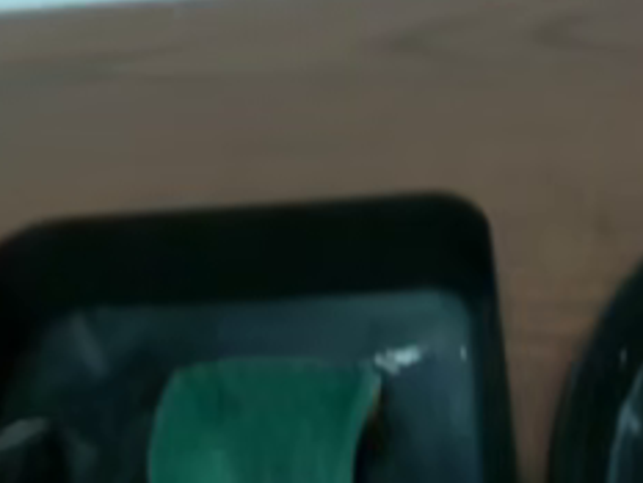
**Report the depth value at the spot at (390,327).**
About 33.8 cm from the camera.

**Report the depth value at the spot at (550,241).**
About 36.5 cm from the camera.

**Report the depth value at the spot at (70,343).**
About 36.0 cm from the camera.

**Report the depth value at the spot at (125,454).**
About 31.2 cm from the camera.

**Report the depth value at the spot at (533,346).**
About 32.2 cm from the camera.

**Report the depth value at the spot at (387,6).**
About 55.8 cm from the camera.

